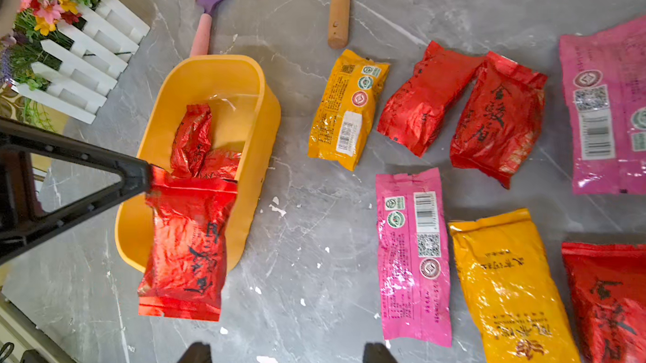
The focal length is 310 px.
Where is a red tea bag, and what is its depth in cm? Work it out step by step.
Position in the image: (412, 119)
Edges: (408, 81), (450, 106)
Size in the image = √((450 − 408)² + (106 − 81)²) = 49 px
Physical size ≈ 4.3 cm
Distance from the camera = focal length × physical size / size in the image = 310 × 4.3 / 49 = 27.2 cm
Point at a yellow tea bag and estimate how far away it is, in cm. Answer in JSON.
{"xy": [510, 290], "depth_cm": 21.9}
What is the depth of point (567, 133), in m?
0.256
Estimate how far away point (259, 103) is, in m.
0.326
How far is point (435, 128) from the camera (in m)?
0.279
